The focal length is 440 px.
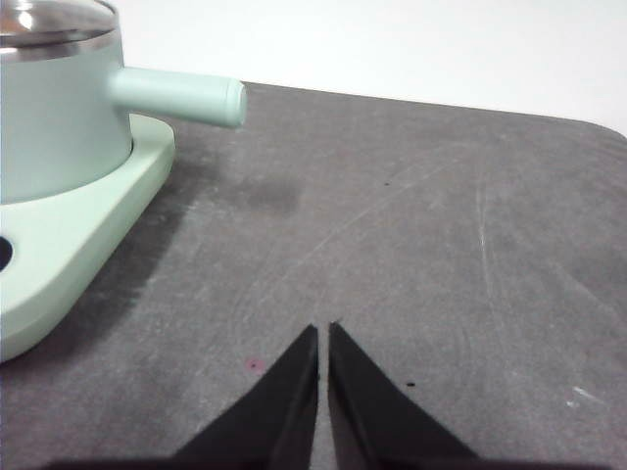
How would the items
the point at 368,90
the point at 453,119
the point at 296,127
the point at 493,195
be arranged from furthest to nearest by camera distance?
the point at 368,90 → the point at 453,119 → the point at 296,127 → the point at 493,195

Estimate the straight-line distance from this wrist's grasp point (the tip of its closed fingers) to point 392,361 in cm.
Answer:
15.6

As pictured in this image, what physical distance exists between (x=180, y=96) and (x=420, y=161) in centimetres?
31.1

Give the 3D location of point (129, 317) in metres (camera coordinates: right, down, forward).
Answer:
(-0.117, 0.052, 0.271)

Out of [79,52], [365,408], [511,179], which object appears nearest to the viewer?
[365,408]

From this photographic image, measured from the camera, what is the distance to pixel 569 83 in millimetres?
670

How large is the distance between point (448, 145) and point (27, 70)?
45.9 cm

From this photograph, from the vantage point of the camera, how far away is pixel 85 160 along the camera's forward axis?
279 millimetres

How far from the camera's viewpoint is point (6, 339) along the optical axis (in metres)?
0.200

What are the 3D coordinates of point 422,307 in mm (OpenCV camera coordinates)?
(70, 52, 307)

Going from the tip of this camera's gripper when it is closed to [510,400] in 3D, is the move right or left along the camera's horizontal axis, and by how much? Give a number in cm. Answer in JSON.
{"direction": "right", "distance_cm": 10.6}

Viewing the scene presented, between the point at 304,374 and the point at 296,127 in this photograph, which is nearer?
the point at 304,374

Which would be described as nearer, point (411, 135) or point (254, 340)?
point (254, 340)

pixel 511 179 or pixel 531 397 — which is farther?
pixel 511 179

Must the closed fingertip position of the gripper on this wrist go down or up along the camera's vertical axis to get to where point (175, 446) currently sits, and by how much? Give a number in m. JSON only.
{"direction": "down", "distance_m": 0.071}

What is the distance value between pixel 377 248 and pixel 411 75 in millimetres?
426

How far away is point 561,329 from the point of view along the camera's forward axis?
30.4 cm

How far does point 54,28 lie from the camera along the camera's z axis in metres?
0.238

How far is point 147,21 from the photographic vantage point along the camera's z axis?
0.664m

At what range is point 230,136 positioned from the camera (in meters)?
0.512

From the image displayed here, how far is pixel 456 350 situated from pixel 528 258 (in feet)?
0.455

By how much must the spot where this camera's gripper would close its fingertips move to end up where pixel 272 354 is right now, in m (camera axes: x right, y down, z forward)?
(-0.030, 0.042, 0.137)

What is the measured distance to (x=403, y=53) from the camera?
670mm

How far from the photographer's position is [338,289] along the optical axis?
313 mm

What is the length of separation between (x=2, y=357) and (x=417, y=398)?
0.210 m

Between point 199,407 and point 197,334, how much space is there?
5.0 centimetres

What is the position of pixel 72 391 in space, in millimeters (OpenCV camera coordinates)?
(-127, 81, 227)
